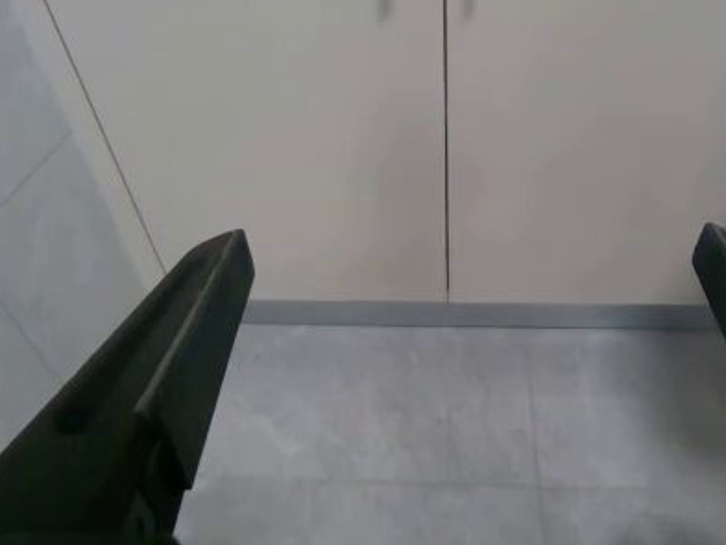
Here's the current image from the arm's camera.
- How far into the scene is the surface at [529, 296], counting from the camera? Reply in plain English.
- I'd say 84.7 centimeters.
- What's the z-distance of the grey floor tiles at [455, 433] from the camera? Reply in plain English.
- 83.9 centimeters or so.
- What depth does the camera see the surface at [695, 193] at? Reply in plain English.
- It's roughly 68.8 centimeters from the lens.
